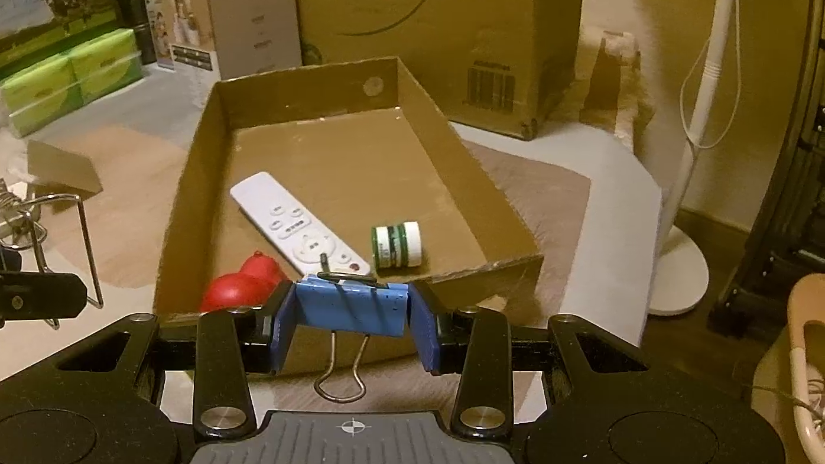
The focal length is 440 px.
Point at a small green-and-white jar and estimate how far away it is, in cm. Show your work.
Location: (396, 245)
Opposite edges: (373, 251), (422, 245)
Apparent size = sqrt((422 - 373)**2 + (251 - 245)**2) = 49 px
Real size ~ 3.3 cm
Distance = focal length * real size / apparent size = 440 * 3.3 / 49 = 29.6 cm
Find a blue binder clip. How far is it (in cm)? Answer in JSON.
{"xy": [350, 305], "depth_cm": 12.5}
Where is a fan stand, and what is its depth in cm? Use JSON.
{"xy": [683, 190], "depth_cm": 73.2}
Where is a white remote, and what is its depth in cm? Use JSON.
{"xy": [298, 228], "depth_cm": 33.0}
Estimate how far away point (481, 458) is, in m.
0.048
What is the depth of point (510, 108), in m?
0.442
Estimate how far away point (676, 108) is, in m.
0.807
